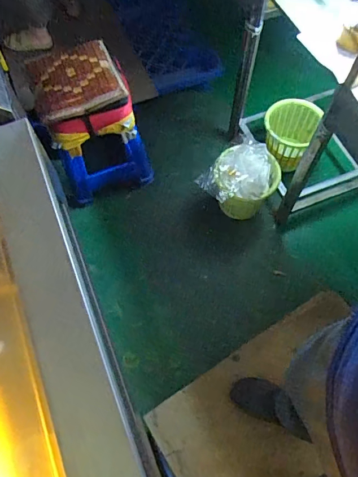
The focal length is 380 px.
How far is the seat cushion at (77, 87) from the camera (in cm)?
130.6
